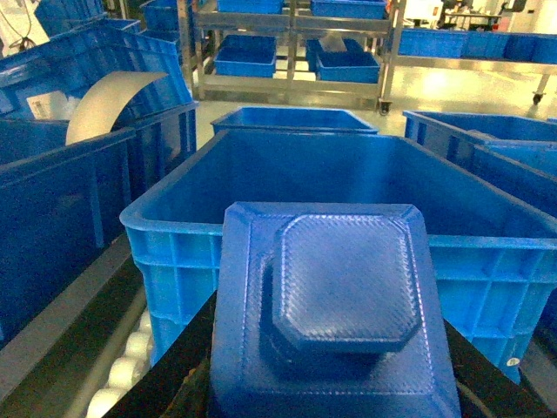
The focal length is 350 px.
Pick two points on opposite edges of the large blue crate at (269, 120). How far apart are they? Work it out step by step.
True span: about 34.1 cm
Opposite edges: (215, 120), (362, 120)
Apparent span = 362 - 215 = 147 px
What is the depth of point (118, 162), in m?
0.555
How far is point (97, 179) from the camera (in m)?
0.494
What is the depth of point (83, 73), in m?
0.610
